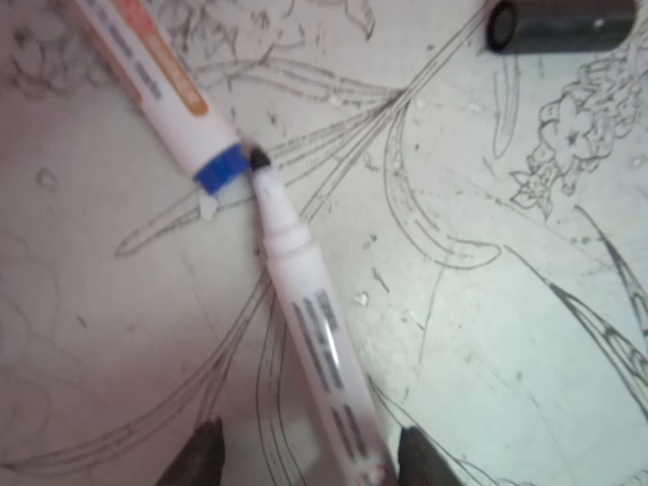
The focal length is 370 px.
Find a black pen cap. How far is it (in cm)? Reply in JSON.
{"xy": [553, 22], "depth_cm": 9.3}
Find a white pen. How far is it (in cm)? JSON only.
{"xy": [297, 266], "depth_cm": 8.7}
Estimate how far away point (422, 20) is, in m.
0.10
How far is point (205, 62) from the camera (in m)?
0.09
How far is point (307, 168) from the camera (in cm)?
9.5
